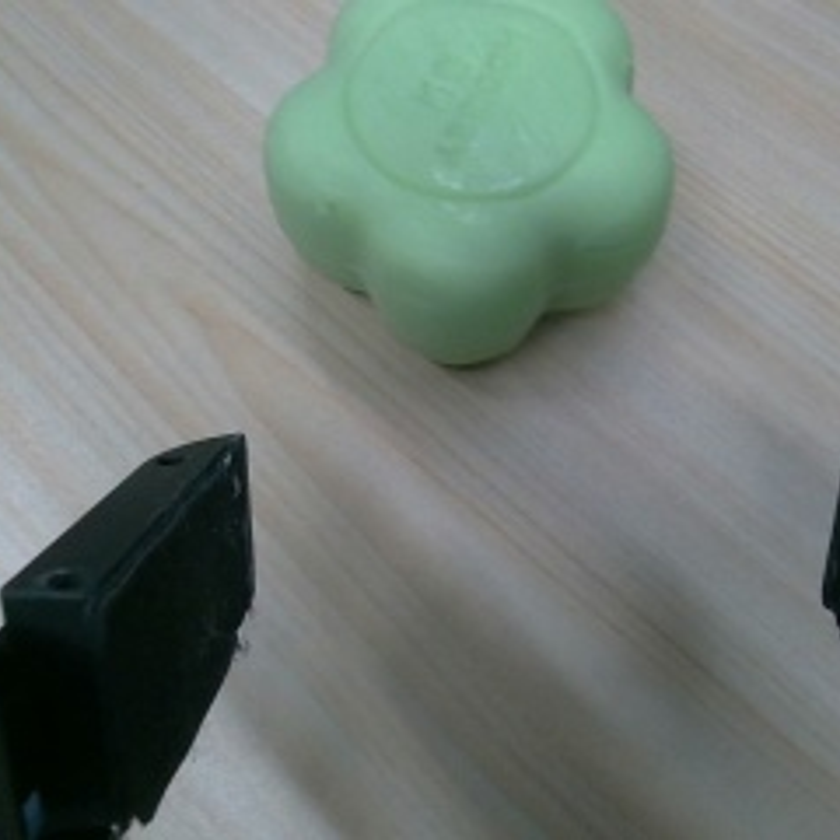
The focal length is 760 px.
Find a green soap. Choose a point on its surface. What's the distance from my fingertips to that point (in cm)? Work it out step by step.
Where the fingertips would meet: at (524, 463), depth: about 11.2 cm
Green soap: at (467, 152), depth: about 11.2 cm
Ahead = object depth - fingertip depth = 11.2 - 11.2 = 0.0 cm
Right of the fingertips: about -0.8 cm
Down from the fingertips: about -4.6 cm
Distance = sqrt(ahead^2 + right^2 + down^2) = sqrt(0.0^2 + (-0.8)^2 + (-4.6)^2) = 4.7 cm
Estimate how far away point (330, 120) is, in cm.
11.5
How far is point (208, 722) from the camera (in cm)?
12.3
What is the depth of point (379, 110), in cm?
11.4
